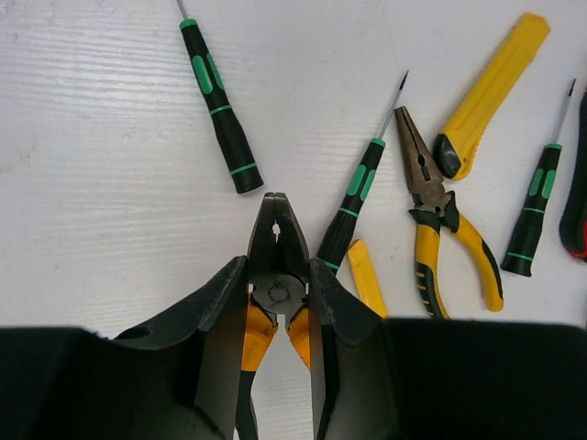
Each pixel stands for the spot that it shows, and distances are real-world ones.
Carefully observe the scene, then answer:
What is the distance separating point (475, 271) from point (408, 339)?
26.3 centimetres

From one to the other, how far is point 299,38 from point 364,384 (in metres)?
0.21

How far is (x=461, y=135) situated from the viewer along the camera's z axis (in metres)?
0.23

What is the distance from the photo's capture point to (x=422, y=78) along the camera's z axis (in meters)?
0.23

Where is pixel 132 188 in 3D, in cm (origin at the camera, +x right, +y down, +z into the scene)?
(-8.9, -2.1, 20.3)

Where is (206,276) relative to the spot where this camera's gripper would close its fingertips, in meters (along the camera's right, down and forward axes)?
(-0.045, 0.014, 0.071)

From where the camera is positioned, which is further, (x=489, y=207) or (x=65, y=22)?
(x=489, y=207)

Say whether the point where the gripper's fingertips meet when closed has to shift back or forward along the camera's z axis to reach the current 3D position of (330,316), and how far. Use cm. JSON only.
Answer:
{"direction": "back", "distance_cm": 6.4}

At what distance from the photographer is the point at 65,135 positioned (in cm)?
19.2

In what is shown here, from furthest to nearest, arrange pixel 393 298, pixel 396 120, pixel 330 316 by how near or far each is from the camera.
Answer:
pixel 393 298 > pixel 396 120 > pixel 330 316

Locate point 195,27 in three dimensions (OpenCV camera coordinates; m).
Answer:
(-0.050, -0.107, 0.191)

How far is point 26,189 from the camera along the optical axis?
0.19 metres

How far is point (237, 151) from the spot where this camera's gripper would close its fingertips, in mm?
81

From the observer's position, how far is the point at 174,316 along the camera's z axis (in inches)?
3.33

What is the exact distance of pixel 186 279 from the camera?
0.22 meters

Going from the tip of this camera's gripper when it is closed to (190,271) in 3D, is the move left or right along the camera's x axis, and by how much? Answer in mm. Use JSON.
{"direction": "left", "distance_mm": 55}

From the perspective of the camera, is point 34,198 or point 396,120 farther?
point 396,120

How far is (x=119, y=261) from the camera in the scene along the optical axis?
0.681 ft

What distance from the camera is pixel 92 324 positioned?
0.21m

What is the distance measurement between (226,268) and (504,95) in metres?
0.22

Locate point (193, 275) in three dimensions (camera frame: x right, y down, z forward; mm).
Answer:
(-58, 30, 218)

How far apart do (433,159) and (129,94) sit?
0.621 feet

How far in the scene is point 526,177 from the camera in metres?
0.26

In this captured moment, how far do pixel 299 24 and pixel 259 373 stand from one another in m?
0.22

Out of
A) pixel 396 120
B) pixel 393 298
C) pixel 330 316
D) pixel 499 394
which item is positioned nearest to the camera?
pixel 499 394

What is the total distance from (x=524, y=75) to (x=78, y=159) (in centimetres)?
29.3

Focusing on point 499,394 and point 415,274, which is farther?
point 415,274
